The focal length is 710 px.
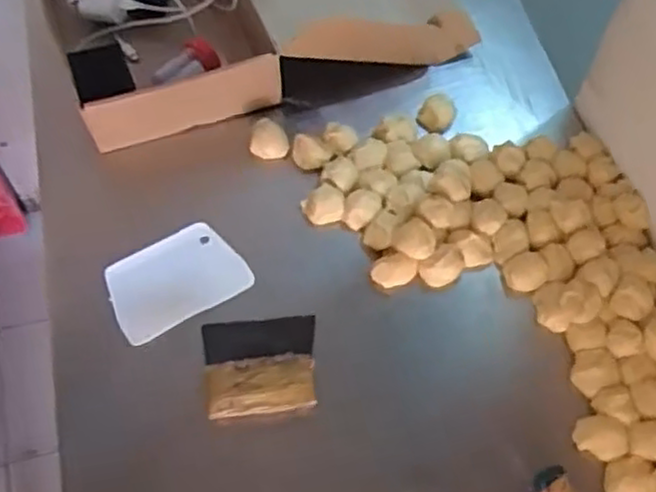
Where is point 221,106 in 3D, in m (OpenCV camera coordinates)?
(-0.113, -0.151, 0.815)

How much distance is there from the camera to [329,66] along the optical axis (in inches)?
32.67

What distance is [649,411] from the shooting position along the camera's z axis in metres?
0.62

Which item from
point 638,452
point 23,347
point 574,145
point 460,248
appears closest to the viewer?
point 638,452

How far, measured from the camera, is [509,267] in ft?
2.36

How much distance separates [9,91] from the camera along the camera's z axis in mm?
1524

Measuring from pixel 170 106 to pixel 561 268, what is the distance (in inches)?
17.47

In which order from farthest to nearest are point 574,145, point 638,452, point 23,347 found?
point 23,347 > point 574,145 > point 638,452

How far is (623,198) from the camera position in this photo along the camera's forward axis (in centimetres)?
74.9

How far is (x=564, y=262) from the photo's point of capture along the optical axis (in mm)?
710

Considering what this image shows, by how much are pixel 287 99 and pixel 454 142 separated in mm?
196

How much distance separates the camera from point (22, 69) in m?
1.49

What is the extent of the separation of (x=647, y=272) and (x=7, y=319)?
4.406 feet

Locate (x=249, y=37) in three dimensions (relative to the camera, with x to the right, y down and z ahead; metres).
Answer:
(-0.085, -0.233, 0.842)

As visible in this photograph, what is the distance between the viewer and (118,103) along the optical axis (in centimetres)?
76.6

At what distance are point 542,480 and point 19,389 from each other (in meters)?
1.23

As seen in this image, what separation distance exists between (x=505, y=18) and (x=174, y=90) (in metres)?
0.54

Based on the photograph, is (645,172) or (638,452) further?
(645,172)

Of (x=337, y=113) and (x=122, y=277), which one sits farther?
(x=337, y=113)

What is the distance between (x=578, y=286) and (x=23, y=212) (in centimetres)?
135.2

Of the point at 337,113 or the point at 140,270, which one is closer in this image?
the point at 140,270

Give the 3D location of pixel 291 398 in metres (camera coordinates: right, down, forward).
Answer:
(-0.032, 0.140, 0.651)

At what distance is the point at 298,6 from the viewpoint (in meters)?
1.02
